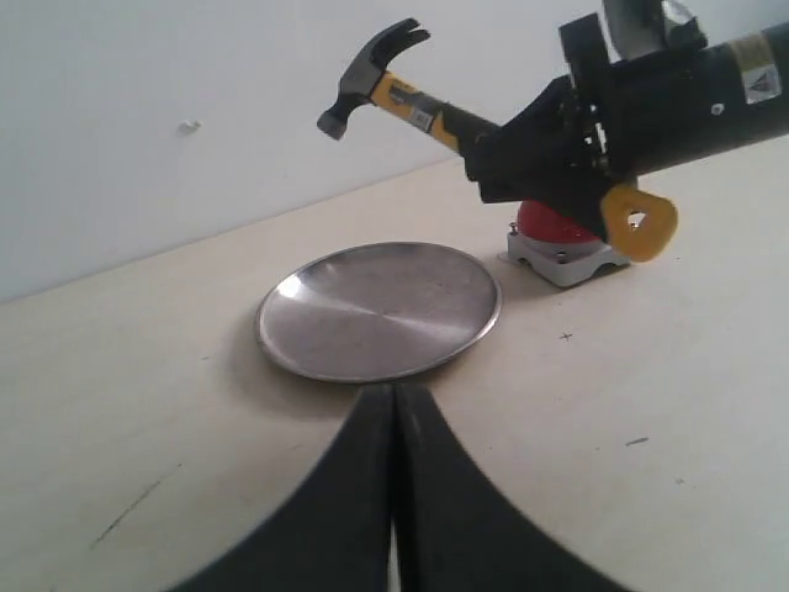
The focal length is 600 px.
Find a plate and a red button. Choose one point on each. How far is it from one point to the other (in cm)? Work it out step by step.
Plate: at (376, 310), depth ≈ 52.0 cm
Red button: at (549, 225), depth ≈ 51.1 cm
Difference across the image ≈ 16.2 cm
Depth difference = 52.0 - 51.1 = 0.9 cm
Distance = √(difference across the image² + depth difference²) = √(16.2² + 0.9²) = 16.2 cm
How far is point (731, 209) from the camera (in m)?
0.595
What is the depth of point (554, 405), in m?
0.397
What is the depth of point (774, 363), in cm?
40.4
